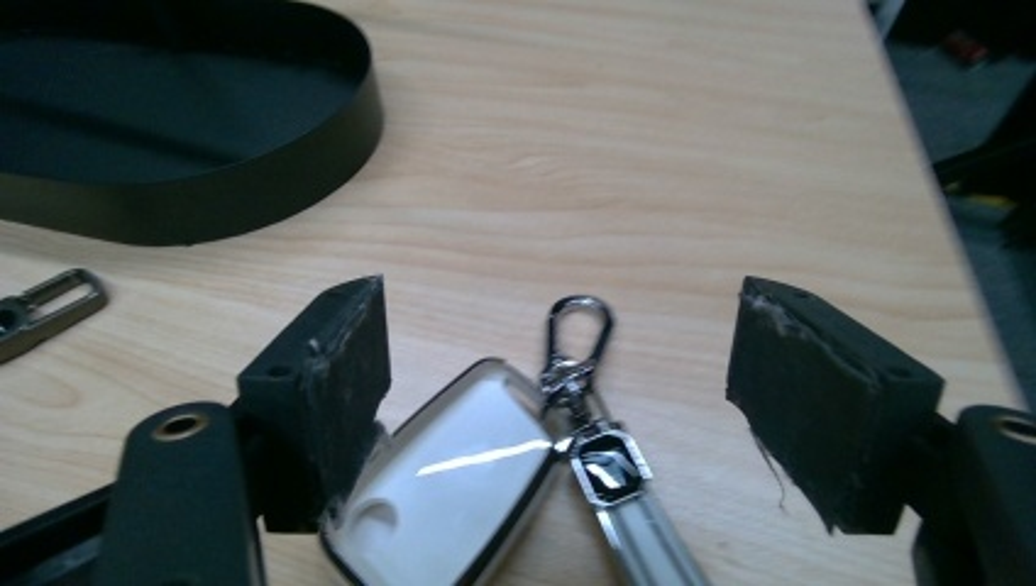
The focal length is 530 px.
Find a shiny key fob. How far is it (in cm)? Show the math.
Position in the image: (419, 531)
Edge pixels: (391, 440), (512, 539)
Span in pixels = √((512 - 391)² + (539 - 440)²) = 156 px
Real span ≈ 4.0 cm
Distance from the camera = focal length × real span / span in pixels = 530 × 4.0 / 156 = 13.6 cm
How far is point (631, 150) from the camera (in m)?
0.24
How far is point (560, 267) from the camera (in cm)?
19.5
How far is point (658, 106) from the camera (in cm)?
26.8
